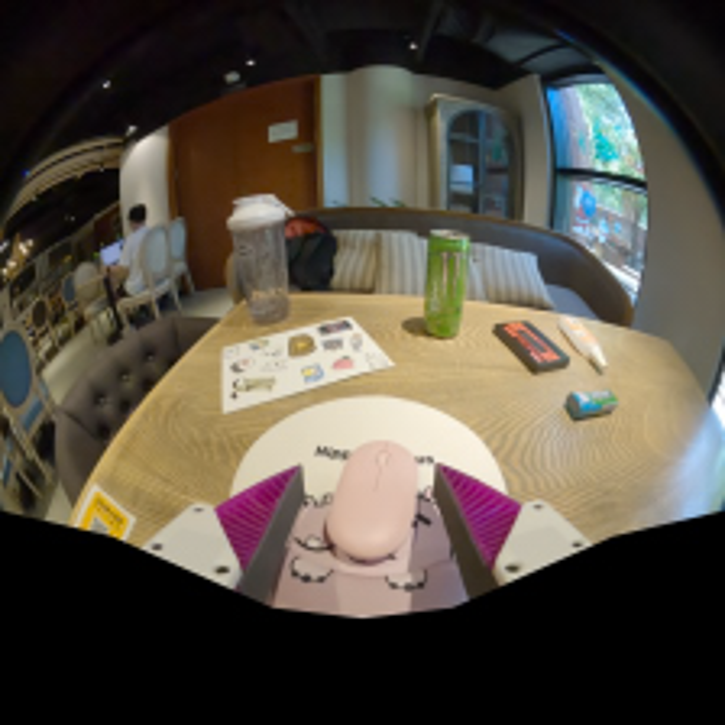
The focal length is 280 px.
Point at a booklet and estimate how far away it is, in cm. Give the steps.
Pixel: (260, 370)
Edges: (223, 381), (373, 341)
Apparent size = √((373 - 223)² + (381 - 341)²) = 155 px
Physical size ≈ 21.6 cm
Depth = focal length · physical size / apparent size = 280 · 21.6 / 155 = 39.0 cm
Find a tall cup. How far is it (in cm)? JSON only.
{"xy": [254, 224], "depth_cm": 36.1}
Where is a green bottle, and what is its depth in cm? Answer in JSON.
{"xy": [448, 276], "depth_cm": 35.9}
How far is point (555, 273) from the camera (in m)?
1.172
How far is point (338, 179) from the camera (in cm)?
236.3
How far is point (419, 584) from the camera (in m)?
0.138
